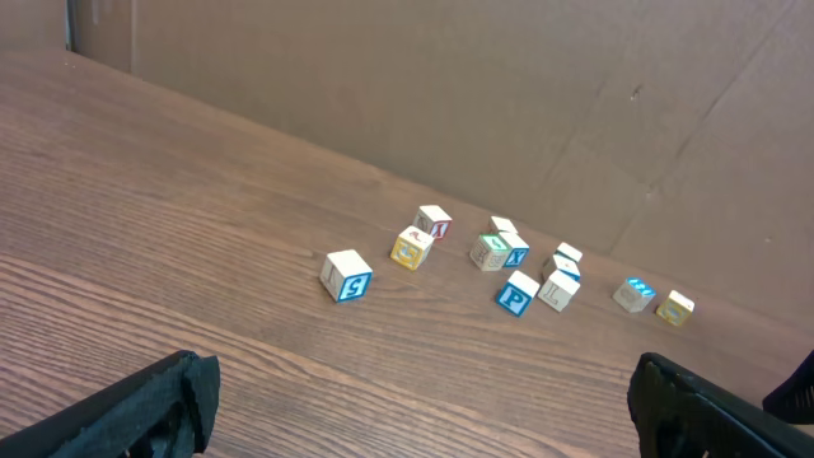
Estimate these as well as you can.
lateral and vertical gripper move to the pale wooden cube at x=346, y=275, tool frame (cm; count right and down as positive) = -5.0, 11.1
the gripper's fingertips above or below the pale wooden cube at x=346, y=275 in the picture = below
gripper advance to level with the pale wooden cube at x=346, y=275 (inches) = 8.6
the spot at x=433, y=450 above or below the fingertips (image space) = below
